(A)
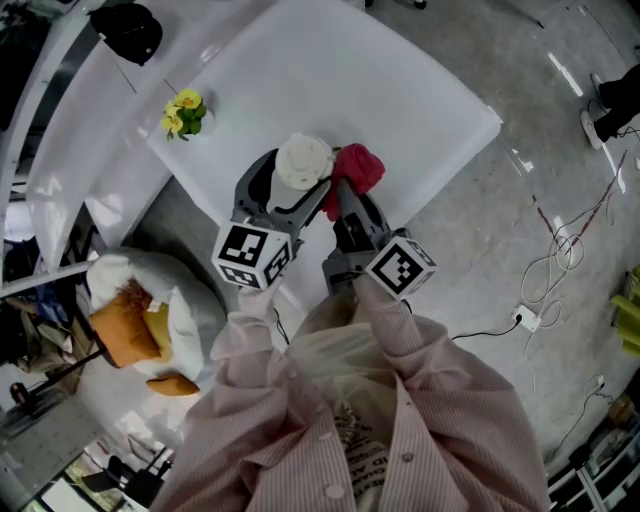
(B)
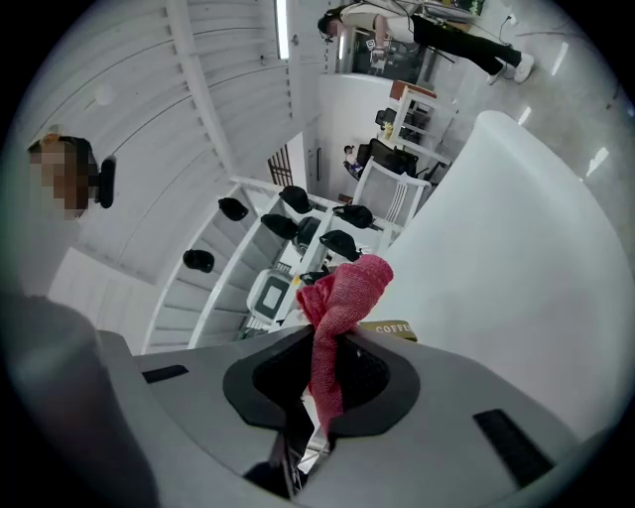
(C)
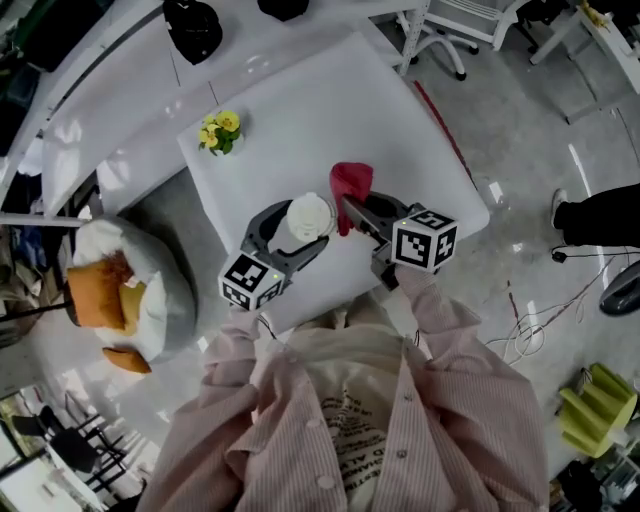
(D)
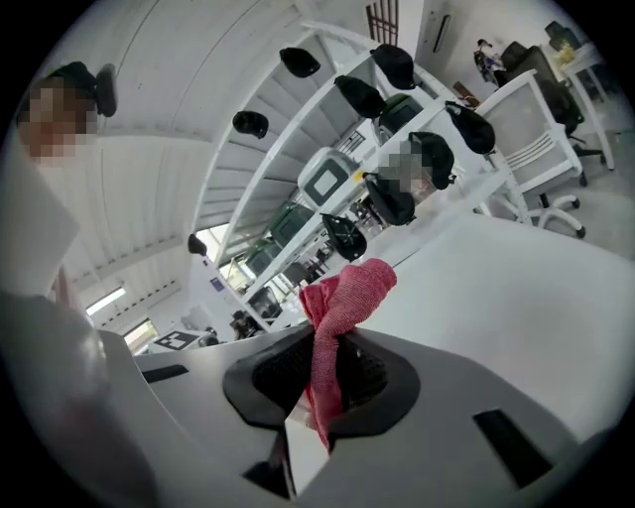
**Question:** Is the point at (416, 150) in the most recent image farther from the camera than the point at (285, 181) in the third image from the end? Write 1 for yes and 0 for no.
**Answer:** 0

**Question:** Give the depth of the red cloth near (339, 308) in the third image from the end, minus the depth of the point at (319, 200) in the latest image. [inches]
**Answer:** -27.1 inches

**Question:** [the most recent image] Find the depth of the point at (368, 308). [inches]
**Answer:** 3.8 inches

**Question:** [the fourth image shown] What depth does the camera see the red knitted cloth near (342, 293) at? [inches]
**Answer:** 3.9 inches

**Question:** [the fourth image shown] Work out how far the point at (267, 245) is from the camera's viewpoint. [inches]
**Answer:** 42.9 inches

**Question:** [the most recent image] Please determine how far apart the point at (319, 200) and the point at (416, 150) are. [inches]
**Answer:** 20.0 inches

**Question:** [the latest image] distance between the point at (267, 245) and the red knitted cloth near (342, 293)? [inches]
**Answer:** 42.8 inches

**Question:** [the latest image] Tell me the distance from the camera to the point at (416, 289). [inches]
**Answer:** 13.3 inches

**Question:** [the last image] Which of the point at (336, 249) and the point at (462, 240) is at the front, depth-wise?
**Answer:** the point at (462, 240)

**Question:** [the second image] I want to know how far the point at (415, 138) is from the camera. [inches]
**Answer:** 108.4 inches

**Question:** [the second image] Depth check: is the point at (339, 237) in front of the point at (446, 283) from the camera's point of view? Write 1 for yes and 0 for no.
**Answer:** 0

